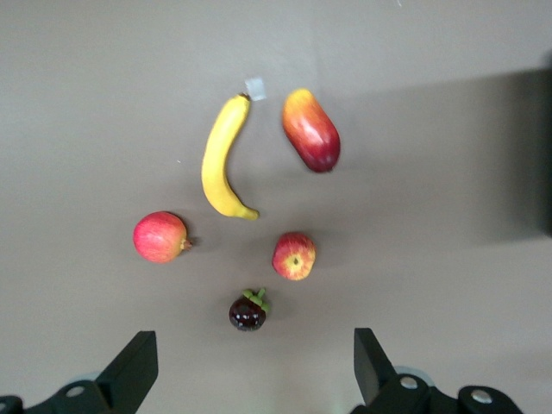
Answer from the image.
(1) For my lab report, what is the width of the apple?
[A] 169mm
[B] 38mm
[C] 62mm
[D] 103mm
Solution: C
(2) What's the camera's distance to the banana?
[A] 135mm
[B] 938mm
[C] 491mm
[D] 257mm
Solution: C
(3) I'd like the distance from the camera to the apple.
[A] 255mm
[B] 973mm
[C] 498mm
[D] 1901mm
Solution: C
